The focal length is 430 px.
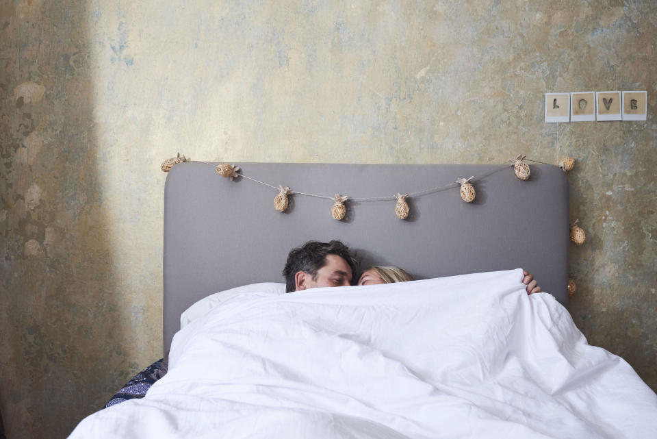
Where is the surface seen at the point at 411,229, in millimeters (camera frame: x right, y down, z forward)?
(315, 36, 1636)

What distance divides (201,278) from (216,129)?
62cm

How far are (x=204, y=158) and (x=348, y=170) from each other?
2.04 ft

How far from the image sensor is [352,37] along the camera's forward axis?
1772mm

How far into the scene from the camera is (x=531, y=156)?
5.80ft

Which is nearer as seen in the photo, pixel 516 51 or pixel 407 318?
pixel 407 318

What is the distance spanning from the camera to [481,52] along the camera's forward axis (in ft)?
5.77

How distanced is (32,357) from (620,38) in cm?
278

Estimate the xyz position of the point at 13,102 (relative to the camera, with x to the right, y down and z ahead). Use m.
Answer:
(-1.33, -0.49, 1.82)

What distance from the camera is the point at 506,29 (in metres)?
1.75

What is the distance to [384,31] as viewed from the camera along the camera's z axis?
1.76 m

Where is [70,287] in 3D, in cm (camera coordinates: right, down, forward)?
(-111, 29, 184)

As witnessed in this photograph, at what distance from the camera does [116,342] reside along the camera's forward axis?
6.08 feet

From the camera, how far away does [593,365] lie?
1100mm

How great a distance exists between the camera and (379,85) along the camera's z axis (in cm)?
178

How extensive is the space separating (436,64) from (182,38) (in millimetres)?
1057

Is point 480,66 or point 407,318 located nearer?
point 407,318

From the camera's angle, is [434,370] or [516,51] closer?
[434,370]

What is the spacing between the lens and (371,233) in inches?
64.6

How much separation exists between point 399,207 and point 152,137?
107 centimetres

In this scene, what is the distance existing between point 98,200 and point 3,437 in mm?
1051
